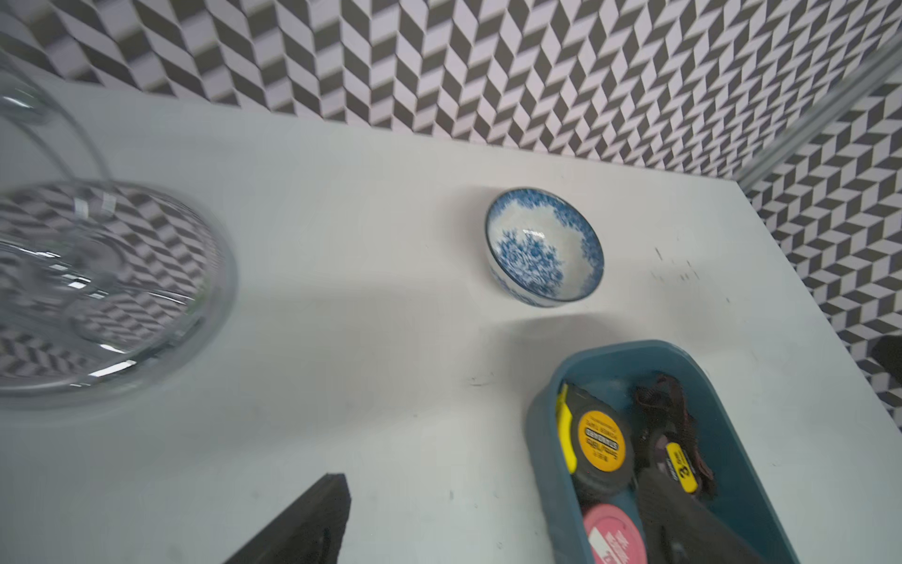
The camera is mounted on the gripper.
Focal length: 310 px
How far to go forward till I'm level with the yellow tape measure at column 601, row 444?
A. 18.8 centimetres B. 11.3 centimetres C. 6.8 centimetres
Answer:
B. 11.3 centimetres
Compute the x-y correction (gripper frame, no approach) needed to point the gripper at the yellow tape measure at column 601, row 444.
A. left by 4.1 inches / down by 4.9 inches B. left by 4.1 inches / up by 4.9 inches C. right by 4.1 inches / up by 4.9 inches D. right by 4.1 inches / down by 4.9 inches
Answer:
D. right by 4.1 inches / down by 4.9 inches
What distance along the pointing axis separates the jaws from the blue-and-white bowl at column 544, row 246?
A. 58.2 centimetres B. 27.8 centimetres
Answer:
B. 27.8 centimetres
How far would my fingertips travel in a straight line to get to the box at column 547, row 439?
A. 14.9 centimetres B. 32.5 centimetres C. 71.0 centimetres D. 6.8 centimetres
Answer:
A. 14.9 centimetres
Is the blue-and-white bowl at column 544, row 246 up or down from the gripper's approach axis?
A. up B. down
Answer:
B. down
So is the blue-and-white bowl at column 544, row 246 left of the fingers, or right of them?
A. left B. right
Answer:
B. right
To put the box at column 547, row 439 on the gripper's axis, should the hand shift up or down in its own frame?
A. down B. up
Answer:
A. down
